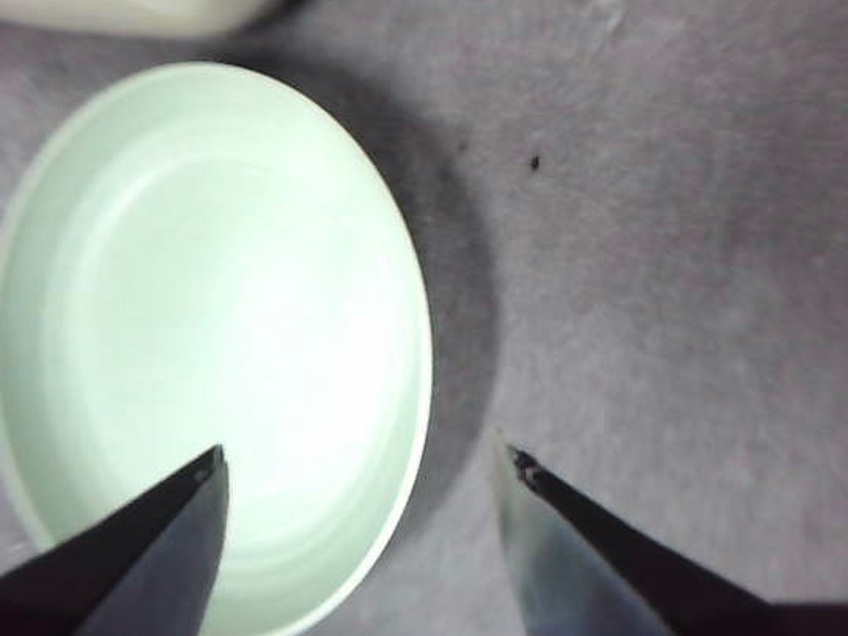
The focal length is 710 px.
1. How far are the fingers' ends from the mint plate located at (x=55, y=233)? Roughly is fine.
approximately 20 cm
